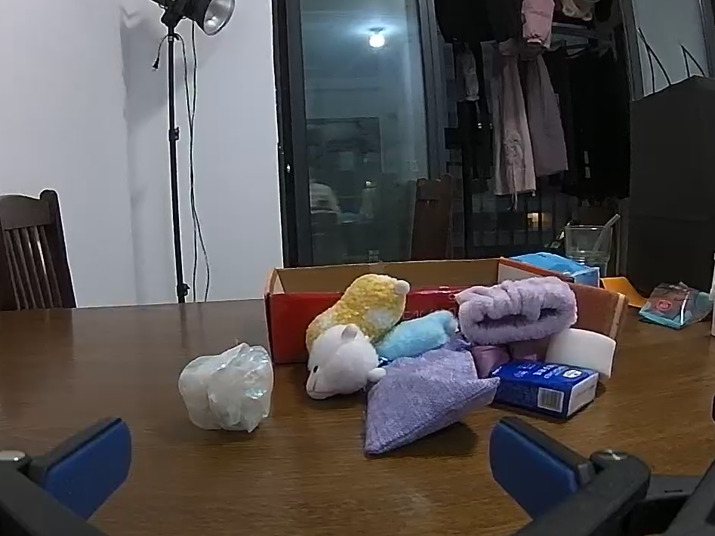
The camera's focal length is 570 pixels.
1. Which side of the image has the cardboard box at (602, 309) in it, right or left?
right
2. When the lilac cloth at (526, 309) is dragged toward the photo's centre, which side of it trails, right or left?
right
